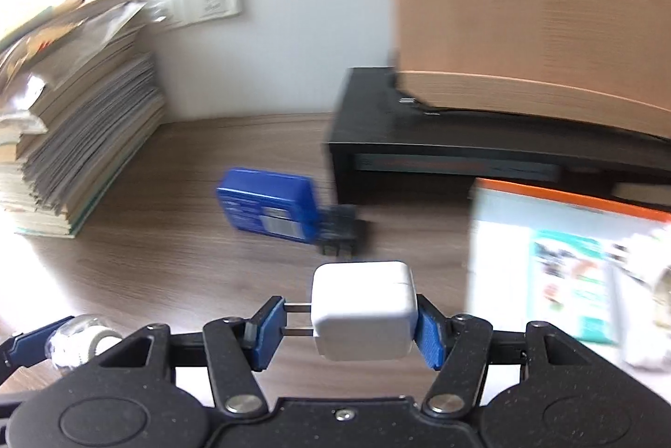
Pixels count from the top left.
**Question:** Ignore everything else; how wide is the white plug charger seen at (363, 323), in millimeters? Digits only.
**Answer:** 36

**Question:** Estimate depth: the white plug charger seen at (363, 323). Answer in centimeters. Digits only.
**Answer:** 11.2

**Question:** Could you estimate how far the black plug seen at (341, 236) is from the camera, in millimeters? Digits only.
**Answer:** 295

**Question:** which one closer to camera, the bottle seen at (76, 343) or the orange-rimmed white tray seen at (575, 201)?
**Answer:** bottle

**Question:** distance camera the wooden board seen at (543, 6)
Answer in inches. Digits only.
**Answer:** 10.0

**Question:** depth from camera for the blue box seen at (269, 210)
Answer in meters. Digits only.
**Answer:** 0.297

